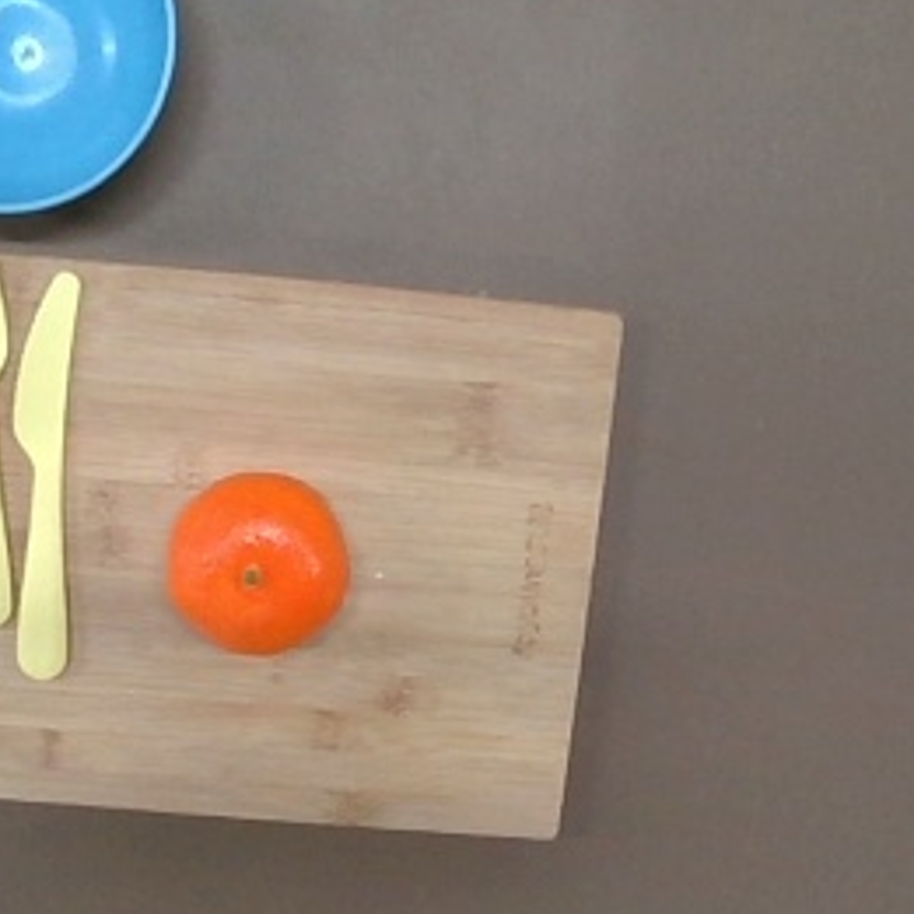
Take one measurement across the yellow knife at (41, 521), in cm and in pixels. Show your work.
Actual size: about 17.0 cm
Edges: (37, 677), (49, 282)
Size in the image = sqrt((49 - 37)^2 + (677 - 282)^2) = 395 px
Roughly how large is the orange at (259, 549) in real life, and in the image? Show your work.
Actual size: about 7.3 cm
Edges: (259, 474), (259, 653)
Size in the image = 653 - 474 = 179 px
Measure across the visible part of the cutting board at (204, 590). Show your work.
Actual size: about 23.7 cm
Edges: (187, 810), (230, 276)
Size in the image = sqrt((230 - 187)^2 + (810 - 276)^2) = 536 px
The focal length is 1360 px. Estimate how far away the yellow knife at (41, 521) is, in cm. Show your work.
Distance = focal length * actual size / size in the image = 1360 * 17.0 / 395 = 58.5 cm
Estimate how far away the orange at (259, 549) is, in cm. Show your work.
Distance = focal length * actual size / size in the image = 1360 * 7.3 / 179 = 55.5 cm
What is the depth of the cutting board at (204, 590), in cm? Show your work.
Distance = focal length * actual size / size in the image = 1360 * 23.7 / 536 = 60.1 cm
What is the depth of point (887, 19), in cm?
56.7
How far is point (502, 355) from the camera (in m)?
0.578
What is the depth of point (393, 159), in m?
0.572
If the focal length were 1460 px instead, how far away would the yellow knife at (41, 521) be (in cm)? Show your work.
Distance = focal length * actual size / size in the image = 1460 * 17.0 / 395 = 62.8 cm
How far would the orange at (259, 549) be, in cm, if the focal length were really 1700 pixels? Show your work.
Distance = focal length * actual size / size in the image = 1700 * 7.3 / 179 = 69.3 cm
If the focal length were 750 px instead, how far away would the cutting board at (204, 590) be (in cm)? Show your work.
Distance = focal length * actual size / size in the image = 750 * 23.7 / 536 = 33.2 cm
